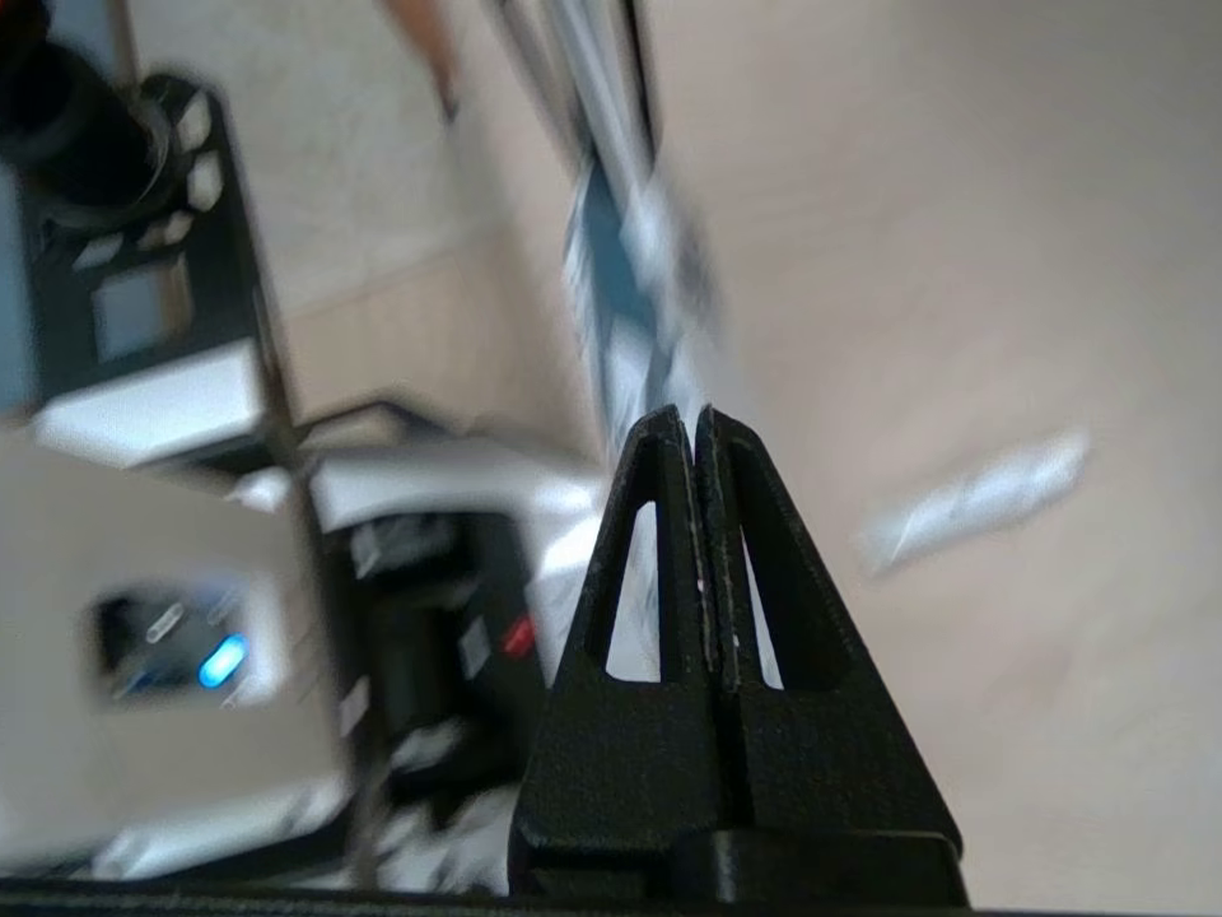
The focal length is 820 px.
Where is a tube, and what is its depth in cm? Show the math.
Pixel: (974, 496)
Edges: (864, 558), (1088, 452)
Size in the image = √((1088 - 864)² + (558 - 452)²) = 248 px
Real size ≈ 8.3 cm
Distance = focal length · real size / size in the image = 820 · 8.3 / 248 = 27.4 cm
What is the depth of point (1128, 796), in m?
0.239
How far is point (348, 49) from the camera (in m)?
1.410
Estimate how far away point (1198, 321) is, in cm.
27.8
